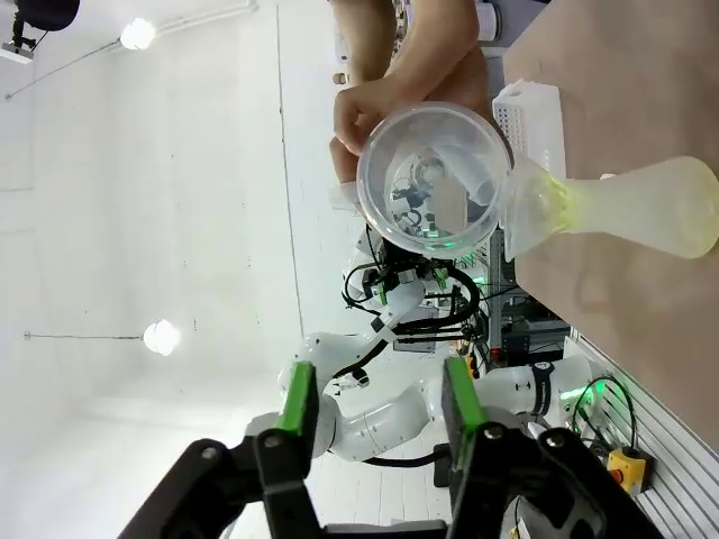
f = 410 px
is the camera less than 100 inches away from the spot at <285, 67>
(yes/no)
no
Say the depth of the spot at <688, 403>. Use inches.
12.8 inches
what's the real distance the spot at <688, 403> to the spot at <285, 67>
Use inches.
183.5 inches
